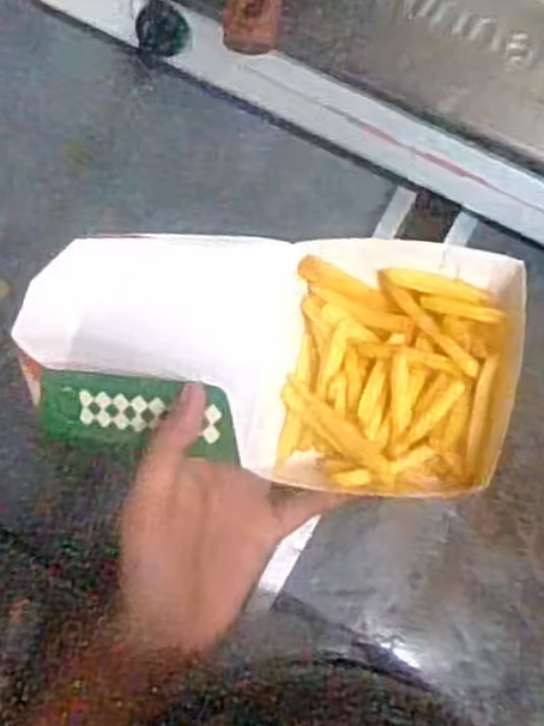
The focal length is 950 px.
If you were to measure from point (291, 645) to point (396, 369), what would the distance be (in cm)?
31.4

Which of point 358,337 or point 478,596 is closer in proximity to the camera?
point 358,337

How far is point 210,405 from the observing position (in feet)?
1.415

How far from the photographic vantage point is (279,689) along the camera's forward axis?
694 millimetres

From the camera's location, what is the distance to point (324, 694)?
69.0 centimetres

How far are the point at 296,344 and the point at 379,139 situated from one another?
310 millimetres

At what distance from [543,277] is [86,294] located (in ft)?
1.258

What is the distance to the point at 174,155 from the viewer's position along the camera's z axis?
2.502 feet

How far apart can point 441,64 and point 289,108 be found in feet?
0.405

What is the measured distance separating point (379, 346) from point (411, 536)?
273 mm

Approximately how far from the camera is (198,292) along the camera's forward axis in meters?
0.487

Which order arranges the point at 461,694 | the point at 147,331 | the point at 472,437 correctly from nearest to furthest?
1. the point at 472,437
2. the point at 147,331
3. the point at 461,694

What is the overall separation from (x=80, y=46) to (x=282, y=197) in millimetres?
199

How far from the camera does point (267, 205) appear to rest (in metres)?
0.769

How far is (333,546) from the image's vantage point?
689 millimetres

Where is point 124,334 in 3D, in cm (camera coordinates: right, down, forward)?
(-7.7, -1.5, 49.4)

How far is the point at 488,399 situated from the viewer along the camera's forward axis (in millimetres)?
448

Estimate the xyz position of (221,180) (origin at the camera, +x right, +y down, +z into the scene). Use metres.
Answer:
(-0.041, -0.148, 0.765)

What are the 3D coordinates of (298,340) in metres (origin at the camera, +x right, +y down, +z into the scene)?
(0.014, -0.011, 0.483)

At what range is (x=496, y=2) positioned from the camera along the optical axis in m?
0.658

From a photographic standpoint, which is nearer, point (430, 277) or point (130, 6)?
point (430, 277)

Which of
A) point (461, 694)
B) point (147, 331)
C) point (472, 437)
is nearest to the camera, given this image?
point (472, 437)

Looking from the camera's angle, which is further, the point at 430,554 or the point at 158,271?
the point at 430,554
